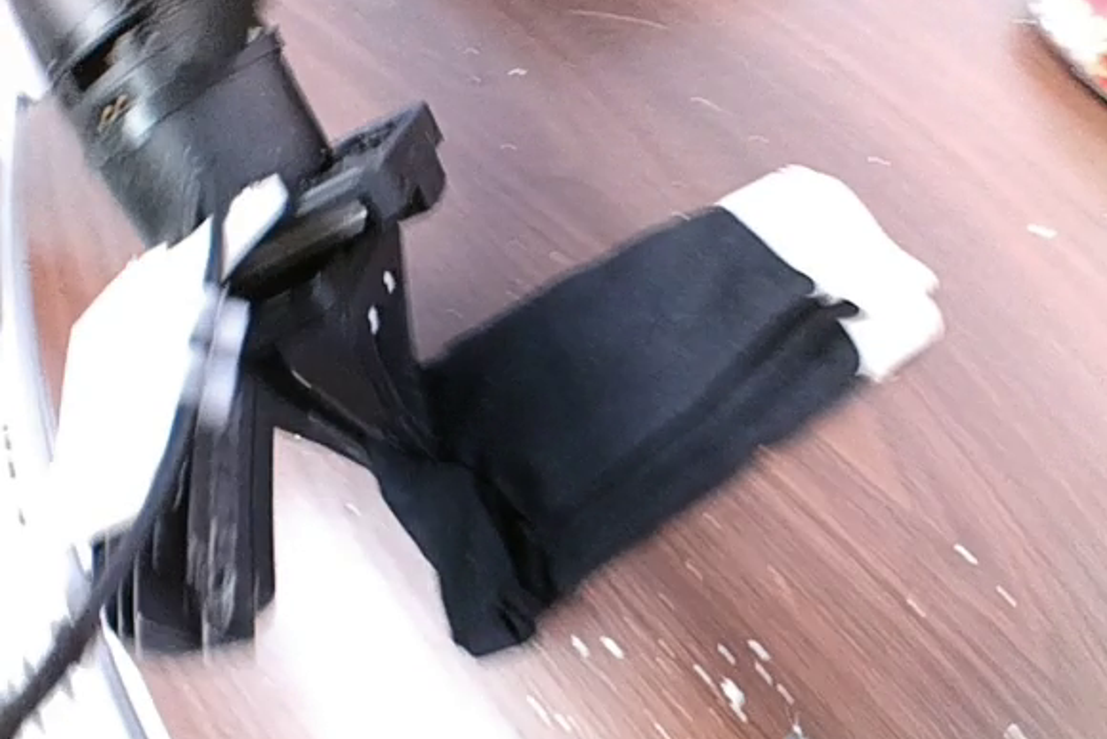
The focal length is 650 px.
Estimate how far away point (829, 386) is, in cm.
21.0
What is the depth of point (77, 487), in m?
0.09
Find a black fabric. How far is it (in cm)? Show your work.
Position in the image: (592, 413)
Endpoints: (420, 547), (786, 264)
Apparent size = sqrt((786 - 420)**2 + (547 - 264)**2) = 463 px
True size ~ 15.5 cm
Distance = focal length * true size / apparent size = 650 * 15.5 / 463 = 21.8 cm
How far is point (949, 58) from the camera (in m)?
0.27
